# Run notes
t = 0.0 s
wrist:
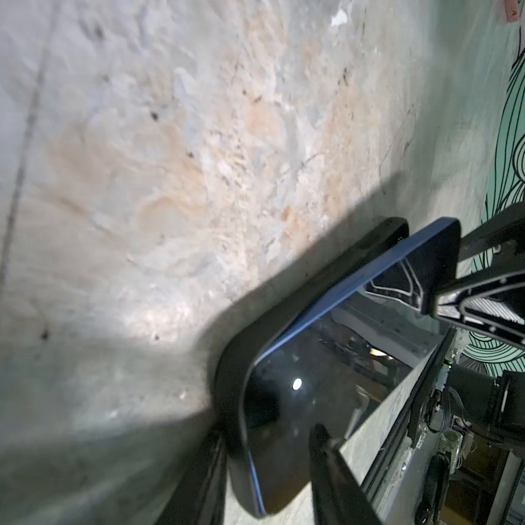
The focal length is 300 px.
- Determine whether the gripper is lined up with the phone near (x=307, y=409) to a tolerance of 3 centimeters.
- Yep
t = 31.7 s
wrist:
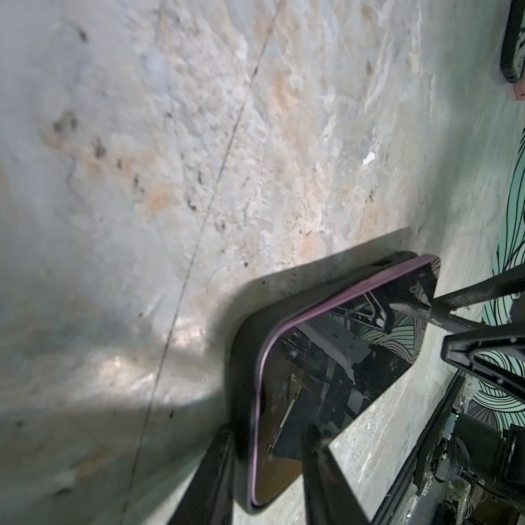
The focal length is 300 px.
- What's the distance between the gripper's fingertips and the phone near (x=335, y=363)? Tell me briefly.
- Distance from the fingertips to the phone near (x=335, y=363): 3.8 centimeters.
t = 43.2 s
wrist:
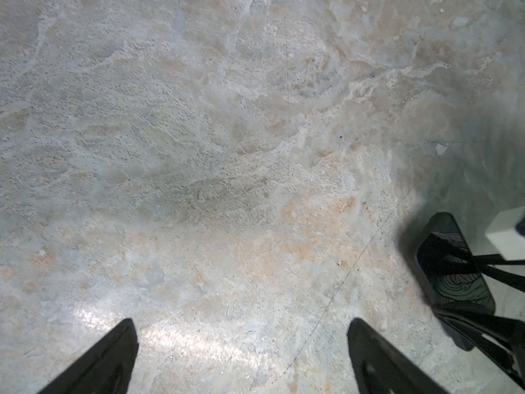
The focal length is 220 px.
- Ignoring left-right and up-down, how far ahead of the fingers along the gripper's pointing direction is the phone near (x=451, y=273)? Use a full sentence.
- The gripper's remaining advance to be level with the phone near (x=451, y=273) is 12.2 centimeters.
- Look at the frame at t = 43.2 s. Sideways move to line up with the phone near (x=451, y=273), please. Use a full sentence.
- The side-to-side move that centers the gripper on the phone near (x=451, y=273) is 23.7 centimeters to the right.
